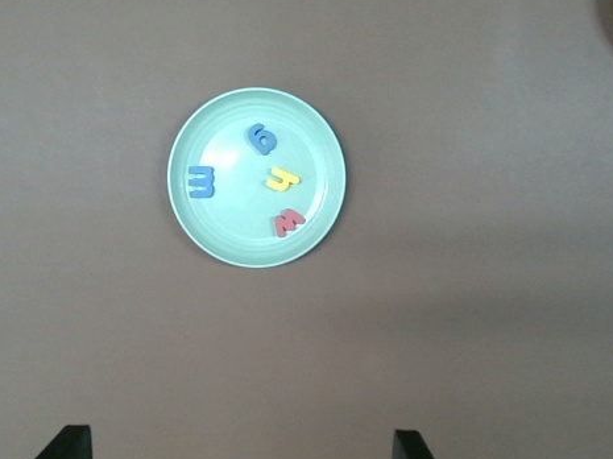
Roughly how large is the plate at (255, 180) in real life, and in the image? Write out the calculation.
Actual size ~ 19.9 cm
Edges: (256, 87), (256, 267)
Apparent size = 267 - 87 = 180 px
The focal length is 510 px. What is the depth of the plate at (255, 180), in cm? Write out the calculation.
Depth = focal length * actual size / apparent size = 510 * 19.9 / 180 = 56.4 cm
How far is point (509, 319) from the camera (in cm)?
62.4
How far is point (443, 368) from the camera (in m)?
0.63
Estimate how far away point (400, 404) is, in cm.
64.1
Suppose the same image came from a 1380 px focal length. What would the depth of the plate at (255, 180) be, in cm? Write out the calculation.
Depth = focal length * actual size / apparent size = 1380 * 19.9 / 180 = 152.6 cm
